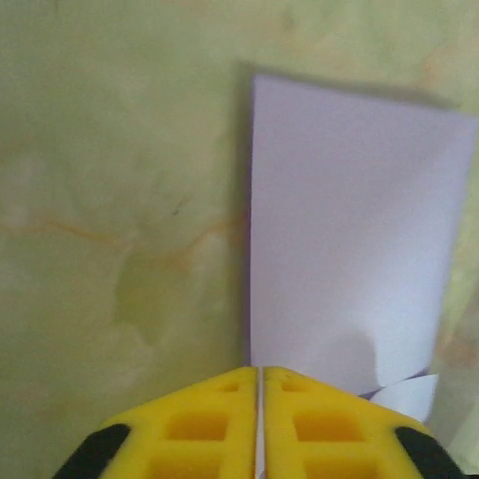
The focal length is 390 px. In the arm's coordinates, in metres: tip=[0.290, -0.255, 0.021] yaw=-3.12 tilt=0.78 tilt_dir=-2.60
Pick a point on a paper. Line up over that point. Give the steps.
Paper: at (359, 175)
Spot straight below the gripper: (240, 350)
Error right in the picture ~ 0.043 m
Error up in the picture ~ 0.045 m
Picture right, in the arm's axes = (cos(yaw), sin(yaw)) = (cos(-3.12), sin(-3.12)) = (-1.000, -0.022)
Picture up, in the arm's axes = (-sin(yaw), cos(yaw)) = (0.022, -1.000)
Move = error right * picture right + error up * picture up = 0.043 * (-1.000, -0.022) + 0.045 * (0.022, -1.000) = (-0.042, -0.046) m
Goal = tip + move = (0.290, -0.255) + (-0.042, -0.046) = (0.248, -0.301) m
Distance to move = sqrt((-0.042)**2 + (-0.046)**2) = 0.062 m
Lined up before moving (within 0.02 m)? 0.062 >= 0.02, so no
